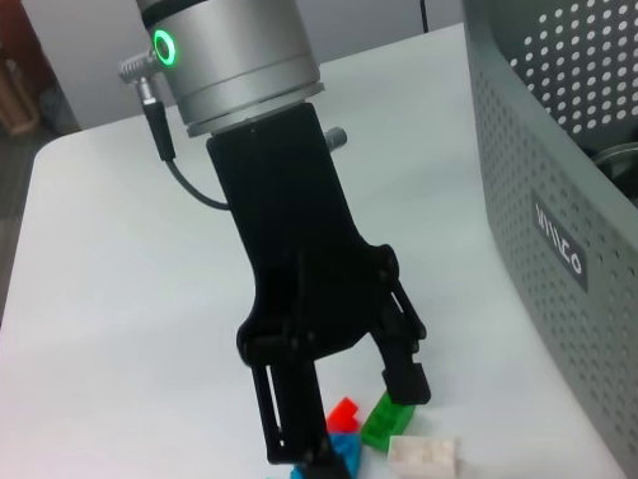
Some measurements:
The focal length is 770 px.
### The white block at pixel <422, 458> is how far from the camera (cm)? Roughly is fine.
37 centimeters.

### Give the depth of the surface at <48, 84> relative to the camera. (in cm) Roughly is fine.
252 centimeters.

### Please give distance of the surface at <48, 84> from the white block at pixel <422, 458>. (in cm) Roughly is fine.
241 centimeters.

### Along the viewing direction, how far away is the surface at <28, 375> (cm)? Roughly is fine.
49 centimeters.

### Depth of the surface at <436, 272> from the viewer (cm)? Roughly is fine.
47 centimeters.

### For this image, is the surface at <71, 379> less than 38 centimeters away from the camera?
No.

